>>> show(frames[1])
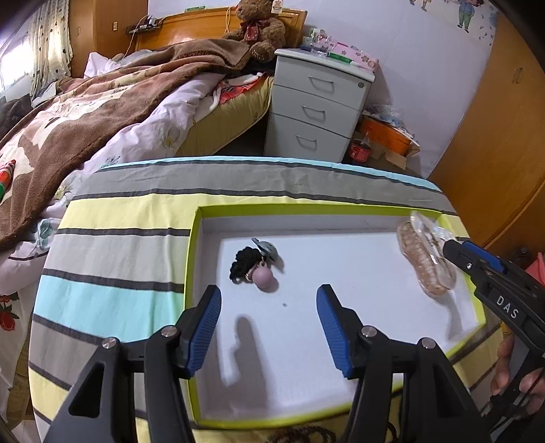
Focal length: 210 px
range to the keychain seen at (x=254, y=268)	155 millimetres
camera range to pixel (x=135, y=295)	136 millimetres
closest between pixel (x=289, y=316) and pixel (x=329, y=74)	Pixel (x=289, y=316)
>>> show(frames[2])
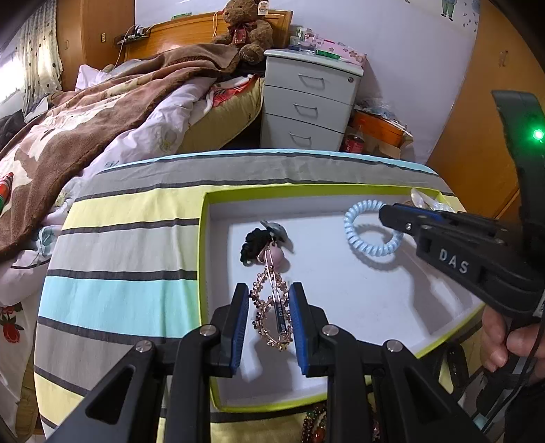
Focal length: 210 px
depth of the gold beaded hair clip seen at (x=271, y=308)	131 millimetres
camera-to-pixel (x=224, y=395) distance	97 millimetres
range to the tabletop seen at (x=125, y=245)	158 millimetres
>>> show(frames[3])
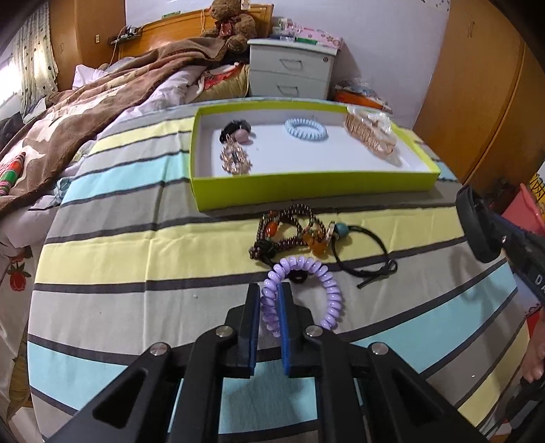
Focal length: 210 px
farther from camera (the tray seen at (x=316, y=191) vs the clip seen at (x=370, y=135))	The clip
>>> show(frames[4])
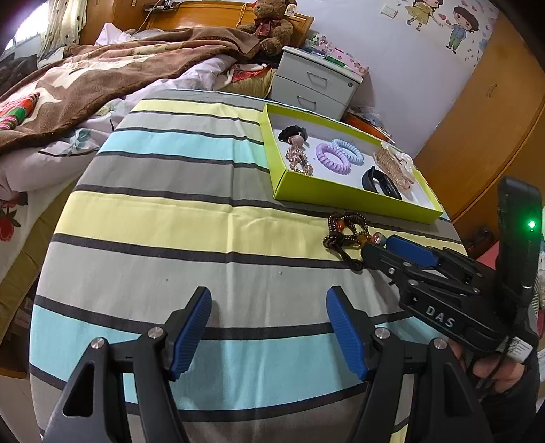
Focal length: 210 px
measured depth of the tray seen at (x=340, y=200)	205 millimetres
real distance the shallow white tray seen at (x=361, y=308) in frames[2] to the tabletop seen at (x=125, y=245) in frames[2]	207 millimetres
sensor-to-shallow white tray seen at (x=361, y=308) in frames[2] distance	145 millimetres
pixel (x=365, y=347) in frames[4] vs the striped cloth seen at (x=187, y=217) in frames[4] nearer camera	Pixel (x=365, y=347) in frames[4]
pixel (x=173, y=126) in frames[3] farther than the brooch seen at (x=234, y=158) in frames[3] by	55 millimetres
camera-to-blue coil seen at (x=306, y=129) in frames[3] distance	270 millimetres
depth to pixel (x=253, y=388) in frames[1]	110 millimetres
